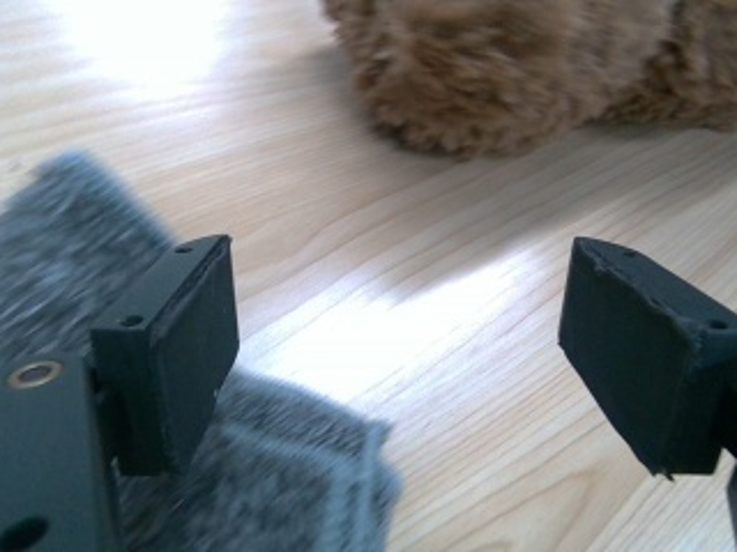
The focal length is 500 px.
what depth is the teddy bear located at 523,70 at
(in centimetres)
Around 19.0 cm

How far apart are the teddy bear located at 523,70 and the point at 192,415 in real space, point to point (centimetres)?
Around 17.2 cm

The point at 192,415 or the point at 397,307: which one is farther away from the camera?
The point at 397,307

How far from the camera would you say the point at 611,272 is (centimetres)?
Around 9.0 cm

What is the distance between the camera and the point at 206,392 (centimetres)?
Around 9.1 cm

